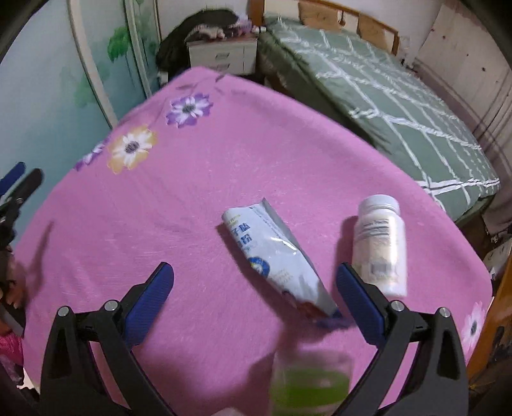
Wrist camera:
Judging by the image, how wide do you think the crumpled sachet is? 3.0cm
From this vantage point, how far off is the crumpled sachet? 11.9cm
